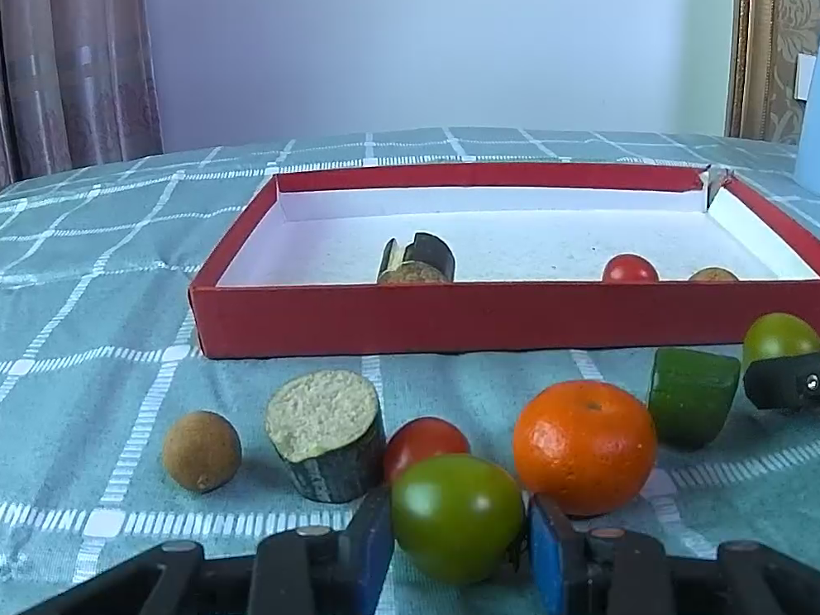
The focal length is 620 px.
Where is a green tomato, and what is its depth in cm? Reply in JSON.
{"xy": [456, 517], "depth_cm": 13.9}
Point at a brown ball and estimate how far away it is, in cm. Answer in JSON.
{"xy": [202, 449], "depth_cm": 17.7}
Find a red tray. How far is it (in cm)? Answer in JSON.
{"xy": [523, 318], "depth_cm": 25.1}
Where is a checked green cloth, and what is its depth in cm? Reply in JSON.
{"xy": [26, 343], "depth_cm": 26.4}
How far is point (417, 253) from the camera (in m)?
0.26
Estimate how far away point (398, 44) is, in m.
1.10
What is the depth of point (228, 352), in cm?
25.1
